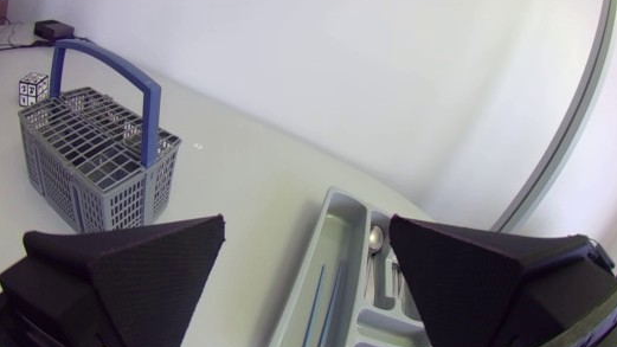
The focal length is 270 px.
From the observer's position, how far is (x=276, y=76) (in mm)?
729

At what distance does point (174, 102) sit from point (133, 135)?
424 mm

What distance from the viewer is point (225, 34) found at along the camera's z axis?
690 millimetres

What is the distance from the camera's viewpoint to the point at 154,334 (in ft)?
0.193

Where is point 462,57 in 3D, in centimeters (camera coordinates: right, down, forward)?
(43.6, -32.0, 61.8)

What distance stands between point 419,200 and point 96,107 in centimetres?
88.5

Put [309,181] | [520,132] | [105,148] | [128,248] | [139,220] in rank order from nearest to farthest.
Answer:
[128,248] → [105,148] → [139,220] → [309,181] → [520,132]

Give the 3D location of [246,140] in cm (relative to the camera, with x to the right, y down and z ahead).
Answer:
(-15.2, -8.1, 65.1)

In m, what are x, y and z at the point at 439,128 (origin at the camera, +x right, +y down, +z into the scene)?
(0.389, -0.128, 0.722)

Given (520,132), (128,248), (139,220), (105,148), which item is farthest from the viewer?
(520,132)

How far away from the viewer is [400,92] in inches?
27.46

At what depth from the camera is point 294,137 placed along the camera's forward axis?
0.804 meters

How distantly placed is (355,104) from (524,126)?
1.890 ft

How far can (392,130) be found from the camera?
29.50 inches

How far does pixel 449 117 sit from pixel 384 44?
11.28 inches

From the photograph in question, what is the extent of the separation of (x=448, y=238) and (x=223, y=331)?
0.283m

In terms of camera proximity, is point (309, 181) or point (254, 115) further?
point (254, 115)

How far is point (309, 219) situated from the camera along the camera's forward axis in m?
0.504

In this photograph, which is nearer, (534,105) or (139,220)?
(139,220)

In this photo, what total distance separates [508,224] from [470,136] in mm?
295

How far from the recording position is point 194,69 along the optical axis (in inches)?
29.50

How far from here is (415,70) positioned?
2.171 ft

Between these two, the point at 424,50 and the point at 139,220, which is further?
the point at 424,50
